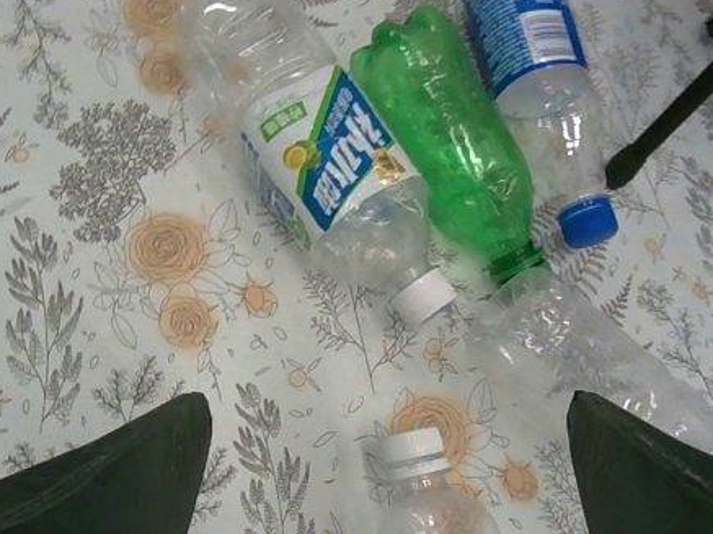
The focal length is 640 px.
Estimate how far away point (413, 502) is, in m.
0.331
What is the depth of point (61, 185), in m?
0.335
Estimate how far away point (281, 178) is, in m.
0.305
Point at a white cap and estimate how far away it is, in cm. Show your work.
Location: (431, 293)
Edges: (401, 314), (448, 281)
Size in the image = √((448 - 401)² + (314 - 281)²) = 57 px
True size ≈ 2.8 cm
Distance = focal length · true size / size in the image = 640 · 2.8 / 57 = 31.4 cm
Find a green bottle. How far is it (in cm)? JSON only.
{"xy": [416, 74], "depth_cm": 32.4}
